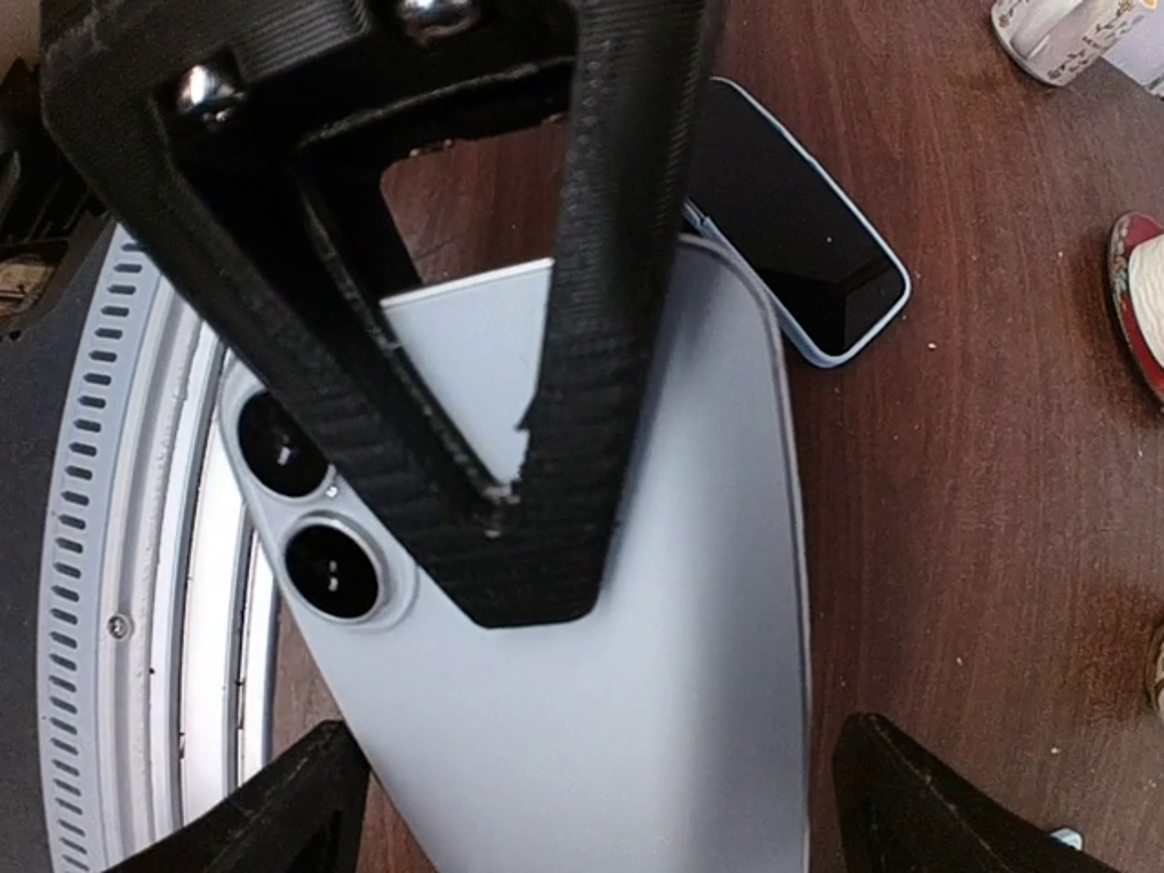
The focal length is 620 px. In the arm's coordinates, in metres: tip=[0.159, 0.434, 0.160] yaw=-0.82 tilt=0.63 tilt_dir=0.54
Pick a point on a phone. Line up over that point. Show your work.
Phone: at (761, 199)
Where the gripper would land: (601, 762)
Gap right in the picture ≈ 0.098 m
Gap up in the picture ≈ 0.193 m
Picture right, in the arm's axes = (cos(yaw), sin(yaw)) = (cos(-0.82), sin(-0.82)) = (0.682, -0.731)
Picture up, in the arm's axes = (-sin(yaw), cos(yaw)) = (0.731, 0.682)
Move = gap right × picture right + gap up × picture up = 0.098 × (0.682, -0.731) + 0.193 × (0.731, 0.682) = (0.208, 0.060) m
New position = tip + move = (0.159, 0.434) + (0.208, 0.060) = (0.367, 0.494) m
Distance to move = √(0.208² + 0.060²) = 0.216 m
Lined up before moving (within 0.02 m)? 0.216 ≥ 0.02, so no
